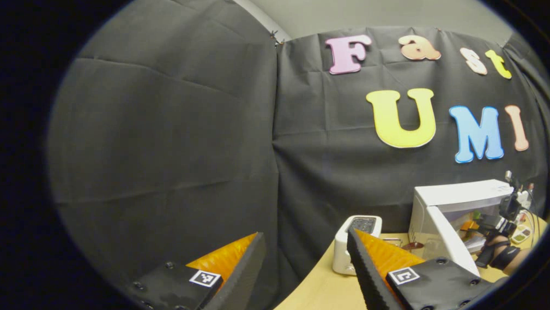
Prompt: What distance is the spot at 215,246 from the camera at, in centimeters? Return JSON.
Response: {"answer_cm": 56.1}

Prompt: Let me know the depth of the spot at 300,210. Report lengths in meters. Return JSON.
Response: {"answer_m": 0.885}

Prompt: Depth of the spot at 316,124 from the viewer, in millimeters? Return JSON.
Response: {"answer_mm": 854}

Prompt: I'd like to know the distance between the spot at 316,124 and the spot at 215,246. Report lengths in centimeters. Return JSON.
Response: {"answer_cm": 78.9}

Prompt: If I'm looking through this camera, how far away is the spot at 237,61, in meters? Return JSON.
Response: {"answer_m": 0.755}

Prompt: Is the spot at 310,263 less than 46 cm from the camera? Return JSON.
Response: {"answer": false}

